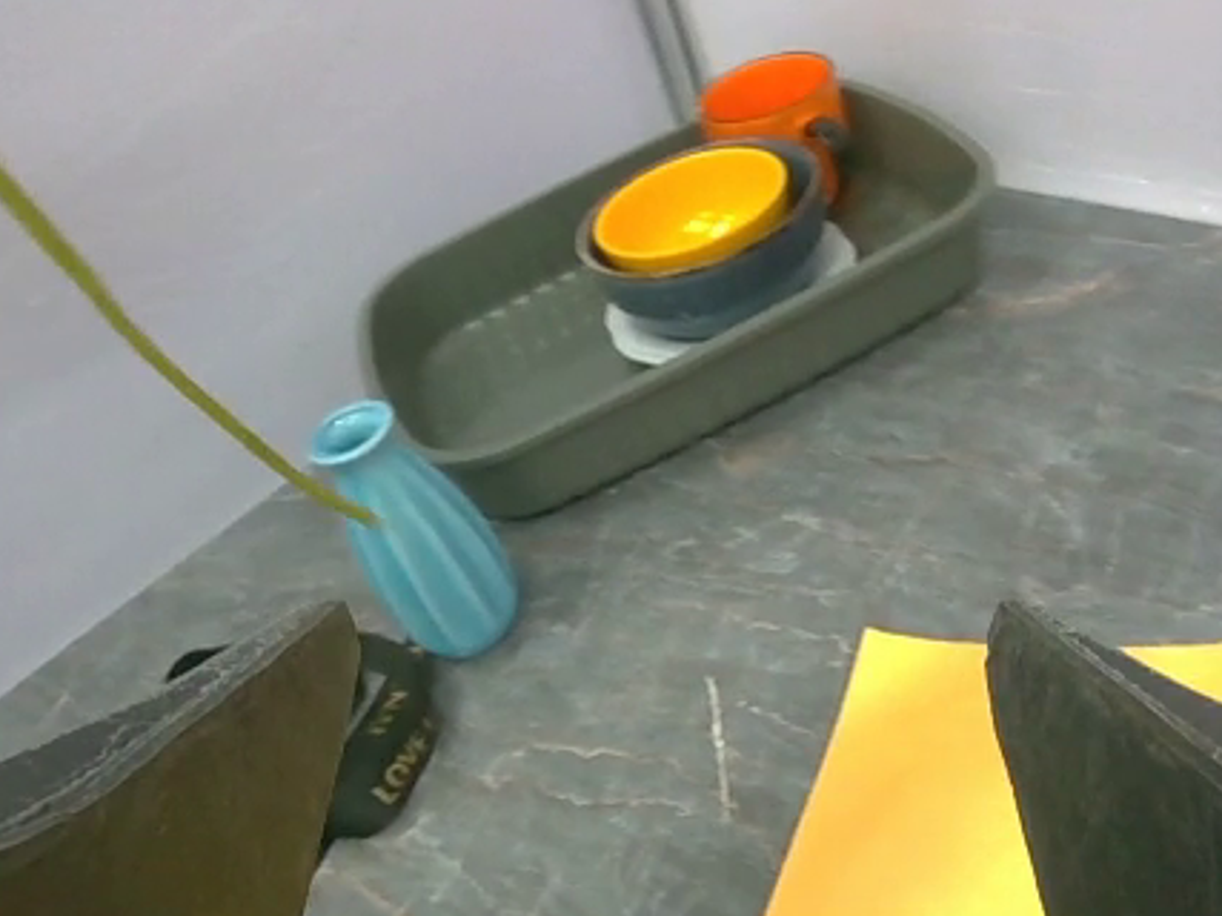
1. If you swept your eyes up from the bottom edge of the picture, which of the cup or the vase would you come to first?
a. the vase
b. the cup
a
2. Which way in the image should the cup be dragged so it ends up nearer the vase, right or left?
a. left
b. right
a
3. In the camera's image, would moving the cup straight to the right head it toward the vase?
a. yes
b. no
b
